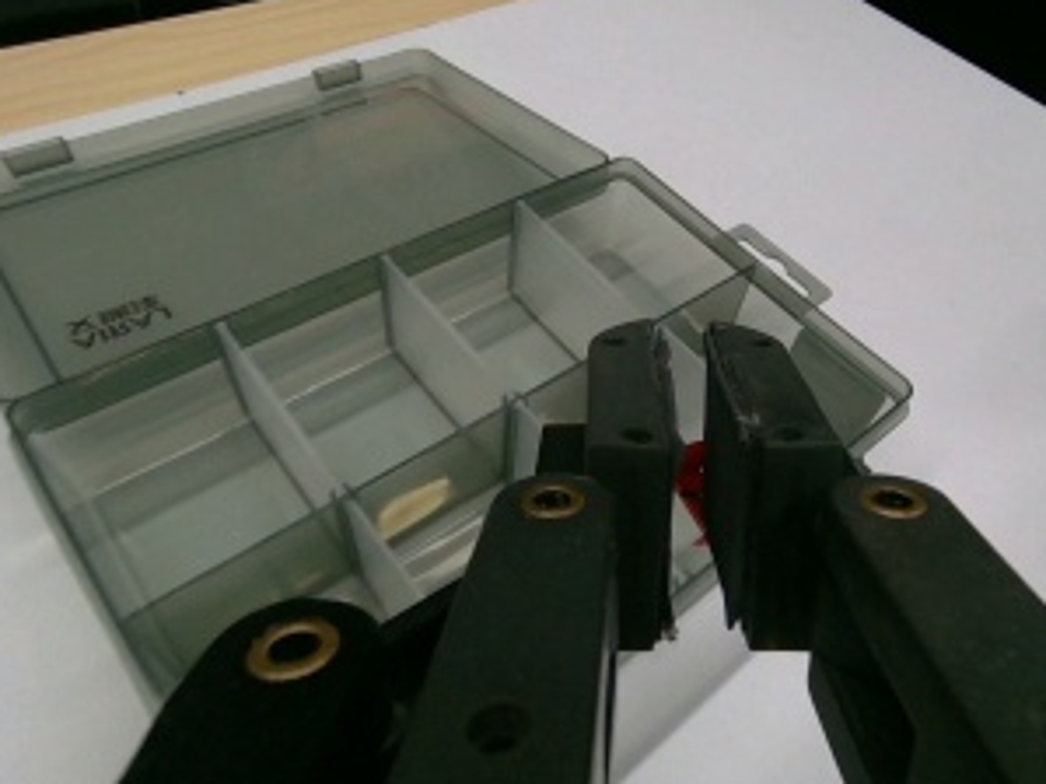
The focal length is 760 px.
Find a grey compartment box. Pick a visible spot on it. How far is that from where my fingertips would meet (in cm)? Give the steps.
Where the fingertips would meet: at (666, 355), depth ≈ 10.8 cm
Grey compartment box: at (194, 344), depth ≈ 19.5 cm
Forward = object depth − fingertip depth = 19.5 − 10.8 = 8.7 cm
Right of the fingertips ≈ -11.8 cm
Down from the fingertips ≈ -0.7 cm
Straight-line distance = √(forward² + right² + down²) = √(8.7² + (-11.8)² + (-0.7)²) = 14.7 cm
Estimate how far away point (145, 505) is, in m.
0.203
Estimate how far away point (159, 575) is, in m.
0.193
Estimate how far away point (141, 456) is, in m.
0.209
